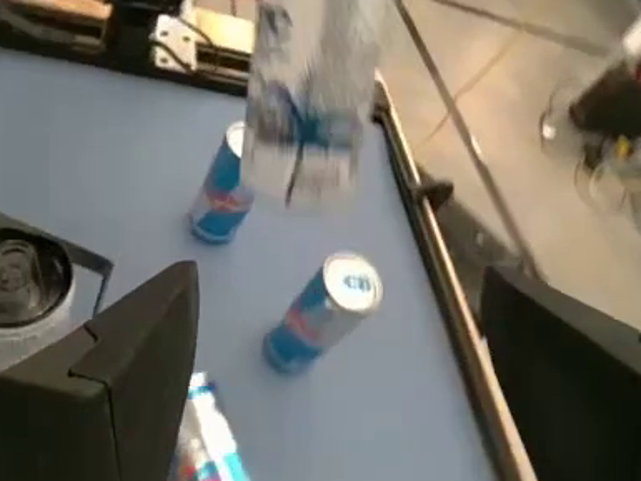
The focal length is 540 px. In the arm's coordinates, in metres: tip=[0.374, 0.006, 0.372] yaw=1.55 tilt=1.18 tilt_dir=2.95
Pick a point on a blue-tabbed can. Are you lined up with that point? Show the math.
Blue-tabbed can: at (207, 461)
Going straight down, the gripper lands: below the image
Offset right in the image ~ 0.042 m
Offset up in the image ~ 0.068 m
Image right, in the arm's axes = (cos(yaw), sin(yaw)) = (cos(1.55), sin(1.55)) = (0.021, 1.000)
Image up, in the arm's axes = (-sin(yaw), cos(yaw)) = (-1.000, 0.021)
Move = offset right * image right + offset up * image up = 0.042 * (0.021, 1.000) + 0.068 * (-1.000, 0.021) = (-0.067, 0.043) m
Target = tip + move = (0.374, 0.006) + (-0.067, 0.043) = (0.307, 0.049) m
Distance to move = sqrt((-0.067)**2 + 0.043**2) = 0.080 m
Lined up (within 0.02 m)? 0.080 >= 0.02, so no
